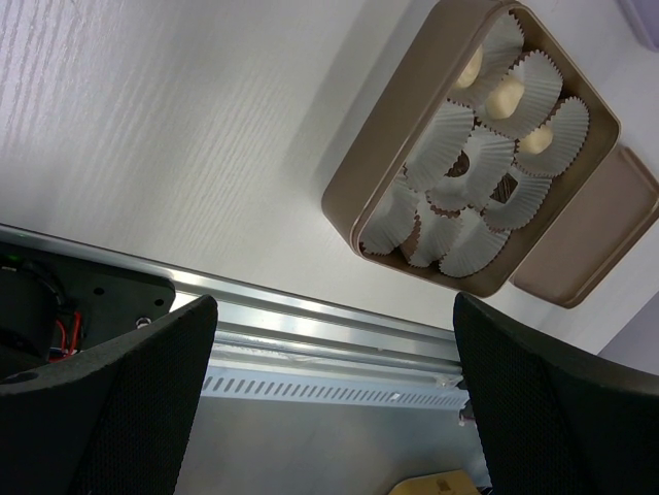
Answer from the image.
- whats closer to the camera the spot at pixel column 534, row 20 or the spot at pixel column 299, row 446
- the spot at pixel column 534, row 20
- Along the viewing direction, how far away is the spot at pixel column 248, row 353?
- 37 centimeters
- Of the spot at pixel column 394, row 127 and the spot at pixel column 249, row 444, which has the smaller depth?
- the spot at pixel column 394, row 127
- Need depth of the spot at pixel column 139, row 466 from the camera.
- 9 centimeters
